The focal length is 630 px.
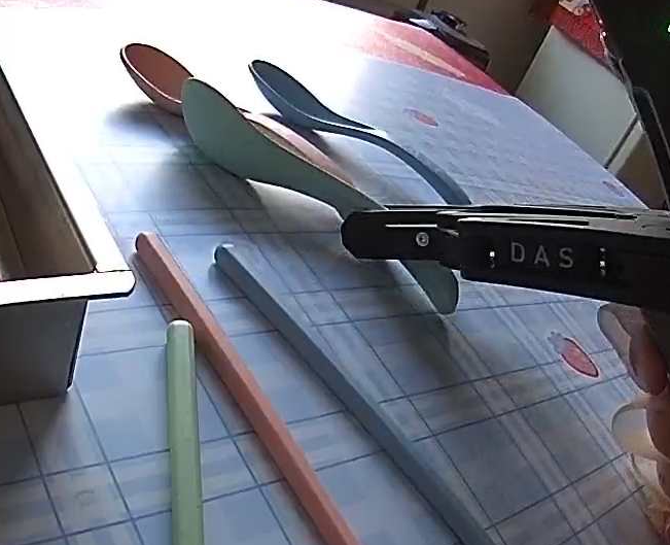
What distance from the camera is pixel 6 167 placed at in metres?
0.188

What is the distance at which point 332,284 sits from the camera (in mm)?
236

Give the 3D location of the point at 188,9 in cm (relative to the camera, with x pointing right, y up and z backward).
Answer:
(-10.7, 22.5, -49.3)

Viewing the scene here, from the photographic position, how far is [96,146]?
250 millimetres

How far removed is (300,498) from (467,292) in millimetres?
154

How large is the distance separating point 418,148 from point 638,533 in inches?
10.73

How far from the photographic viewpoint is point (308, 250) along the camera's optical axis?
24.7 cm

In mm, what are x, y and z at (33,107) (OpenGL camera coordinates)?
(-88, 55, -176)

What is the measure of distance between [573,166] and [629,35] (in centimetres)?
47.3

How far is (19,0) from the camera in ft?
1.287

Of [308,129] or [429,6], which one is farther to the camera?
[429,6]

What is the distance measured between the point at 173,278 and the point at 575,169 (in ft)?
1.702

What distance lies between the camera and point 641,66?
0.162m

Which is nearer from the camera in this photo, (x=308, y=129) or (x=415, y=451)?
(x=415, y=451)

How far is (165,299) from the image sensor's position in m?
0.190

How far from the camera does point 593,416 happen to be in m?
0.252
